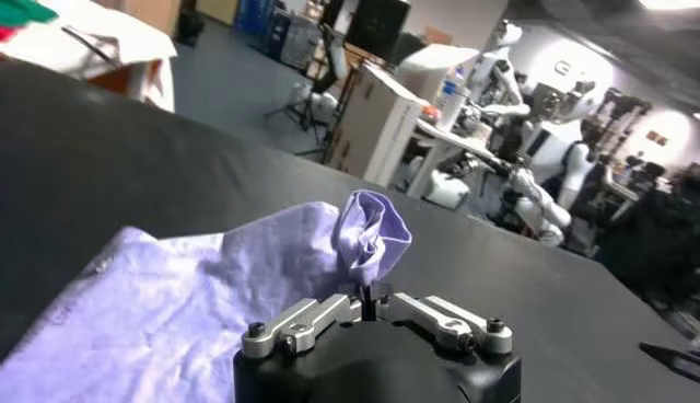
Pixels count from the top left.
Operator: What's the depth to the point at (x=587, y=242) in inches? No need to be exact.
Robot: approx. 134 inches
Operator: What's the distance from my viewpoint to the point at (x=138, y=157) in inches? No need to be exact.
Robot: approx. 17 inches
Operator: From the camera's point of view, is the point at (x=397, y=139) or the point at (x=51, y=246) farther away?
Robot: the point at (x=397, y=139)
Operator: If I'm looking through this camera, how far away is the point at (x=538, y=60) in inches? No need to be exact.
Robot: approx. 235 inches
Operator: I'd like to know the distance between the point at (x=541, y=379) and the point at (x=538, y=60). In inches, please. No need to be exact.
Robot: approx. 268 inches
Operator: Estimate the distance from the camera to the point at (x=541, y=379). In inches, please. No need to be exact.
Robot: approx. 15 inches
